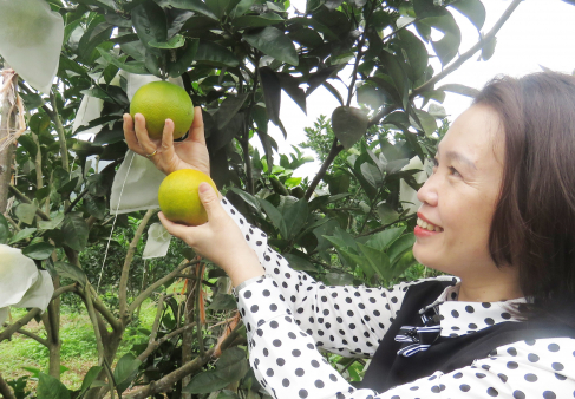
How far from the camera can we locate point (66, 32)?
111 centimetres

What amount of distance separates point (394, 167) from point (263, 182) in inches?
13.6

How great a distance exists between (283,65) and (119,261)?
352 centimetres

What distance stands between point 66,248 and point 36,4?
2.29 ft

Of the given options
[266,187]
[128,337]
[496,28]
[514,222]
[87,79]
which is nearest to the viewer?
[514,222]

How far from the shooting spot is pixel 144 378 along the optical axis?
5.40ft

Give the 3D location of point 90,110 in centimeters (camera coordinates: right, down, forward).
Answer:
(-38, -17, 103)

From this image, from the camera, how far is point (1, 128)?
0.87 m

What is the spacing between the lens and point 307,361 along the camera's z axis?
0.69 m

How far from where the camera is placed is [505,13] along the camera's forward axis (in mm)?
966

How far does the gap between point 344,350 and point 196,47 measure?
624 millimetres

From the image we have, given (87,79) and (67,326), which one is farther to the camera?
(67,326)

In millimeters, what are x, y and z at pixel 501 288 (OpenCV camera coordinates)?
(314, 132, 829)

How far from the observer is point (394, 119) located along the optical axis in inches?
44.9

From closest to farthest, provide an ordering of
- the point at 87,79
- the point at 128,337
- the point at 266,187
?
the point at 87,79
the point at 266,187
the point at 128,337

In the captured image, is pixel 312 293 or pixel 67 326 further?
pixel 67 326

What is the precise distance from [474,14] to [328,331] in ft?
1.99

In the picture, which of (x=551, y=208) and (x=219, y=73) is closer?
(x=551, y=208)

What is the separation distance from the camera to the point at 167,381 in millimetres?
1268

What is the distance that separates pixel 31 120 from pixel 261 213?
759mm

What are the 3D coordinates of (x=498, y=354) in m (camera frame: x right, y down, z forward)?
(0.25, 0.18, 0.66)

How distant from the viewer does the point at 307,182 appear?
5.62 feet

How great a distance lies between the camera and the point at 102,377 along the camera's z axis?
1.40m
